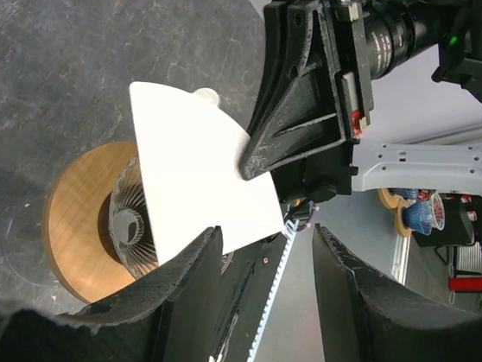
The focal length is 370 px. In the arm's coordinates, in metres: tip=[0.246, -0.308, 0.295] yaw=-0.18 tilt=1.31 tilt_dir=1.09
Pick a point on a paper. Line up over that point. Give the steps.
Paper: pixel (193, 140)
Spot straight below the gripper: (105, 259)
Error right in the picture: about 0.019 m
Error up in the picture: about 0.072 m
Picture right, in the arm's axes = (cos(yaw), sin(yaw)) = (cos(-0.18), sin(-0.18)) = (0.984, -0.179)
Picture up, in the arm's axes = (-sin(yaw), cos(yaw)) = (0.179, 0.984)
Move = error right * picture right + error up * picture up = 0.019 * (0.984, -0.179) + 0.072 * (0.179, 0.984) = (0.032, 0.067) m
New position = tip + move = (0.246, -0.308) + (0.032, 0.067) = (0.278, -0.241) m
Length of the move = sqrt(0.032^2 + 0.067^2) = 0.074 m
Lined up already (within 0.02 m)? 0.074 >= 0.02, so no
